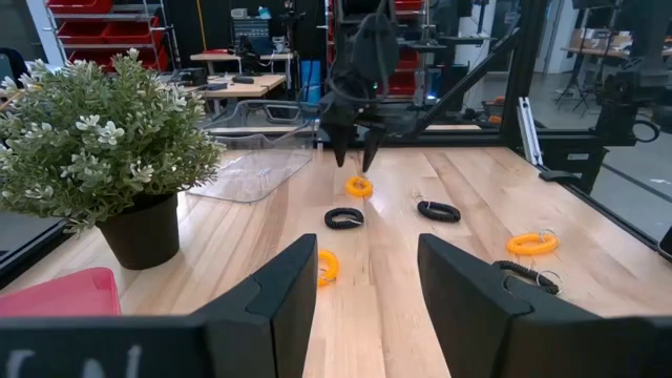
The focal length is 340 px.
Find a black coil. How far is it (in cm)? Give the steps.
Pixel: (349, 211)
Endpoints: (324, 218), (363, 218)
Span in the image = 363 - 324 = 39 px
Real span: about 5.4 cm
Distance from the camera = focal length * real span / span in the image = 340 * 5.4 / 39 = 47.1 cm
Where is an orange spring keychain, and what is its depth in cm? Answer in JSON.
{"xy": [547, 242], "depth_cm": 41.4}
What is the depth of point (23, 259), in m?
0.39
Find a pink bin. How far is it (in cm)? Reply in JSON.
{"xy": [78, 294], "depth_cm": 27.3}
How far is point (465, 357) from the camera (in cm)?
7.6
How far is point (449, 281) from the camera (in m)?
0.08
